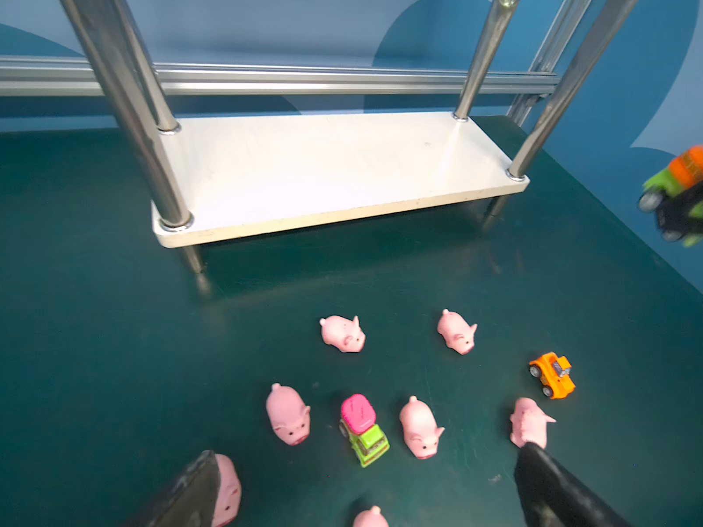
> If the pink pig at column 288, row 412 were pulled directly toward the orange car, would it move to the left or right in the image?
right
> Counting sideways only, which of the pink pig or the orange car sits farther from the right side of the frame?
the pink pig
